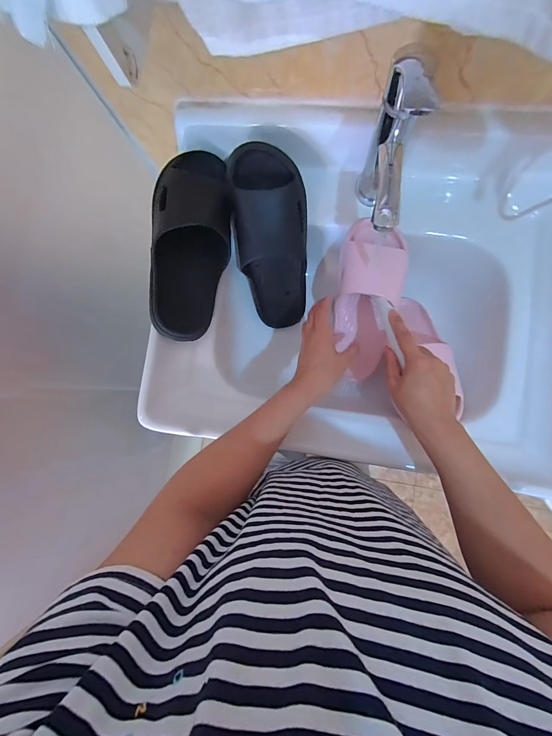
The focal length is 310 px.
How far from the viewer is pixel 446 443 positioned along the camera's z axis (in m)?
0.36

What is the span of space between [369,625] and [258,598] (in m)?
0.07

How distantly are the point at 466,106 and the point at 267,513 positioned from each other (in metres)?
0.55

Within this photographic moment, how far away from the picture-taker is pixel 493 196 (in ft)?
1.54

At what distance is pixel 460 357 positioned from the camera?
1.830 feet

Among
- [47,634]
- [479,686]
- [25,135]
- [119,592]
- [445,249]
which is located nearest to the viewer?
[479,686]

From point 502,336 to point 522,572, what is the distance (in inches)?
12.94

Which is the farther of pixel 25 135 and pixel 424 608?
pixel 25 135

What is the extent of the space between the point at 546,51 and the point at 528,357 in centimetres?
36.9

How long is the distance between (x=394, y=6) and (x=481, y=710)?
0.41 metres

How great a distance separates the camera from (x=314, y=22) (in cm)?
24.8

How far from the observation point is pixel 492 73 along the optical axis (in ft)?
1.20

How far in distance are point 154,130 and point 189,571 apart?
0.66 m

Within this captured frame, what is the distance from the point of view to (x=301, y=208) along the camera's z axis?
0.48 meters

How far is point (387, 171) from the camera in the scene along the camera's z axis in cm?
37.5

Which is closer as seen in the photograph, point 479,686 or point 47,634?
point 479,686

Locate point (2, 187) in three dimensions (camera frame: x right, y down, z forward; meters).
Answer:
(-0.370, -0.244, 0.423)

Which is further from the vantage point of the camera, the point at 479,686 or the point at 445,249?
the point at 445,249

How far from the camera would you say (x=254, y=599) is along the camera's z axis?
0.19 m

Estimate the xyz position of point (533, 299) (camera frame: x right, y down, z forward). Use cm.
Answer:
(38.0, -10.1, 46.0)

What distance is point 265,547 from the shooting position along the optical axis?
226 millimetres

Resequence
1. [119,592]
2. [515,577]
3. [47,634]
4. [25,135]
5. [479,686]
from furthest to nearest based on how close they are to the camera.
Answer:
[25,135] > [515,577] > [119,592] > [47,634] > [479,686]

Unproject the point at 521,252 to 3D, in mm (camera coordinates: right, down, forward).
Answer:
(370, -173, 470)
